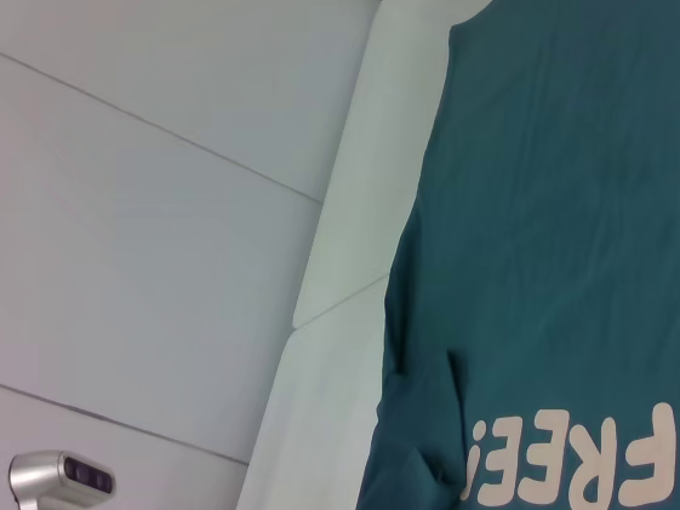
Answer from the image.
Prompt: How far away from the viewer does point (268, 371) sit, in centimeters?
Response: 96.7 centimeters.

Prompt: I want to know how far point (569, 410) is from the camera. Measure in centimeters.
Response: 41.1 centimeters.

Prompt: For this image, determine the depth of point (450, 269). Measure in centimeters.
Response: 60.9 centimeters.

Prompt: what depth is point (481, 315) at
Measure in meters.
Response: 0.533 meters.

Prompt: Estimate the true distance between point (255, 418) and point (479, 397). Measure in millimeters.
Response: 506 millimeters.

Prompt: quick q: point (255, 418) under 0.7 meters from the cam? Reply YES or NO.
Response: NO.

